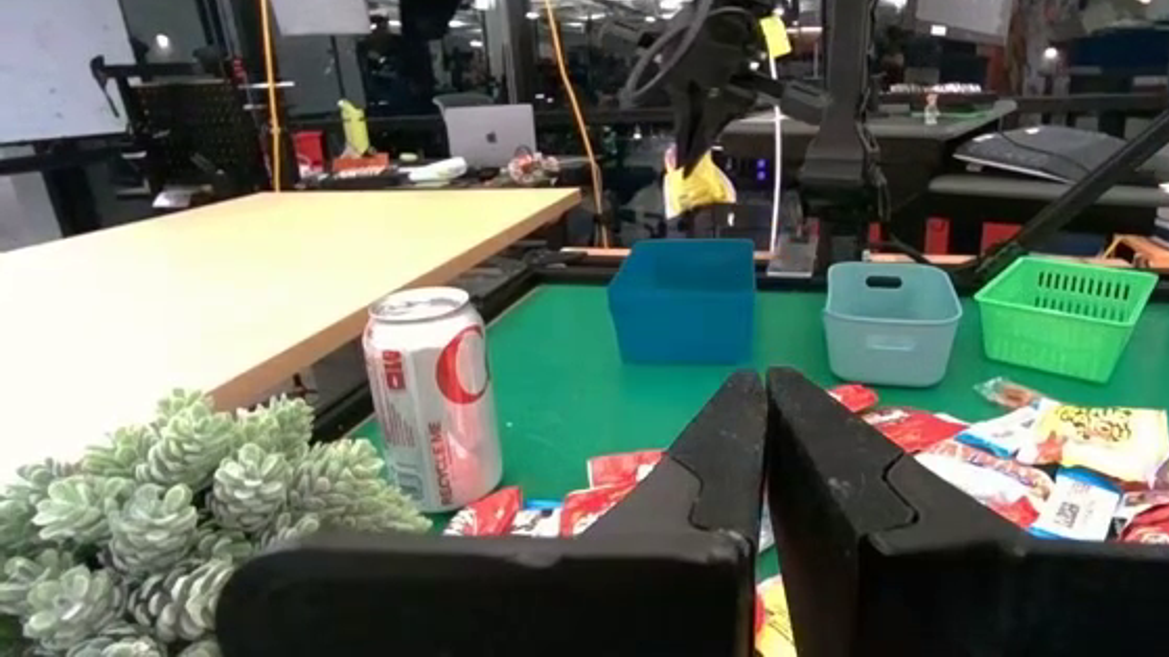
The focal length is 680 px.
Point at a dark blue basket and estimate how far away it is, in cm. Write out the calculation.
Location: (699, 298)
Edges: (609, 302), (753, 302)
Apparent span = 753 - 609 = 144 px
Physical span: about 12.0 cm
Distance from the camera = focal length * physical span / apparent span = 680 * 12.0 / 144 = 56.7 cm
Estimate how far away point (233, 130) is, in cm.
230.2
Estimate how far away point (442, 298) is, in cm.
39.1
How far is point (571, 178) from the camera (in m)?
2.45
